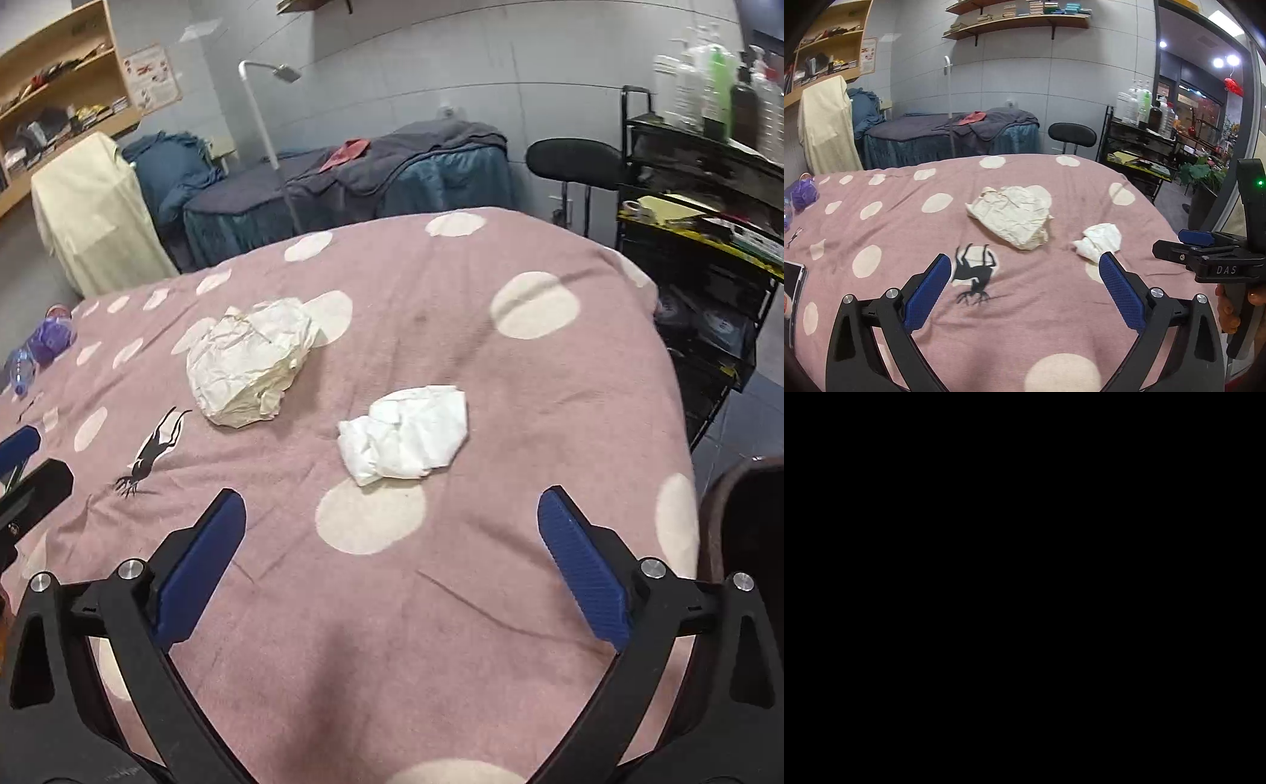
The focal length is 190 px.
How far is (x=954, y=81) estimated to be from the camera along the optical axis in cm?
139.9

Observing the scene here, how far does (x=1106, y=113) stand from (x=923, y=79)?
192.9 centimetres

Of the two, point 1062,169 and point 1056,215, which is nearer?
point 1056,215

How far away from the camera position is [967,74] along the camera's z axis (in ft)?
4.33

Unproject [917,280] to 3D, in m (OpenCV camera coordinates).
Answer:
(-0.054, 0.039, 0.075)

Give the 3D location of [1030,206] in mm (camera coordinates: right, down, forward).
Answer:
(8, 7, 308)

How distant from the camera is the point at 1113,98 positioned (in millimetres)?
1011

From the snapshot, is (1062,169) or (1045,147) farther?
(1045,147)

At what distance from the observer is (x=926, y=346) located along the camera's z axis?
126mm

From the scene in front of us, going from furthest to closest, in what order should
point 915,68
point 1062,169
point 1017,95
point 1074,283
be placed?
1. point 915,68
2. point 1017,95
3. point 1062,169
4. point 1074,283

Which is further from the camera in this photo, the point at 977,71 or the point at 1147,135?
the point at 977,71

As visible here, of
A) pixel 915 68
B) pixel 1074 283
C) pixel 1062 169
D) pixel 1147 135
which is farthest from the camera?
pixel 915 68

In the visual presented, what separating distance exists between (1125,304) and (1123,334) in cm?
12.4

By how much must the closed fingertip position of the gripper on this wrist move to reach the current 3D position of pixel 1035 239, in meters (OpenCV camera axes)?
(0.014, 0.018, 0.133)

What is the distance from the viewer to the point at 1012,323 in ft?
0.53

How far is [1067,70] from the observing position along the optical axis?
3.382ft

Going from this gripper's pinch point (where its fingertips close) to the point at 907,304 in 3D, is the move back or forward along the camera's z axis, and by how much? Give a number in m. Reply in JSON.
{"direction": "back", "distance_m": 0.071}

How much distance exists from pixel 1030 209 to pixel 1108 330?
213 millimetres

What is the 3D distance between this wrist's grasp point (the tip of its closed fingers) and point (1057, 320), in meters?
0.10

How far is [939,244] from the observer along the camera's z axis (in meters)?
0.26

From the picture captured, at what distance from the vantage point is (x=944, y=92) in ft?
4.95

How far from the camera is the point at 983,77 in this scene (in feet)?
4.21

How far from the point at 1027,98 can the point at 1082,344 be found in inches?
57.47

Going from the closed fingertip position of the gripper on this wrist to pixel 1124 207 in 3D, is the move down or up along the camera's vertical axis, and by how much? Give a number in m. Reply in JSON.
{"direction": "up", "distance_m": 0.025}

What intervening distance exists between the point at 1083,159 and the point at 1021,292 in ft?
1.41

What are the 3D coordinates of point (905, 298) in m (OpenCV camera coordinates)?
(-0.054, 0.043, 0.062)

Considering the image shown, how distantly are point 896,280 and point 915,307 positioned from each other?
19.9cm
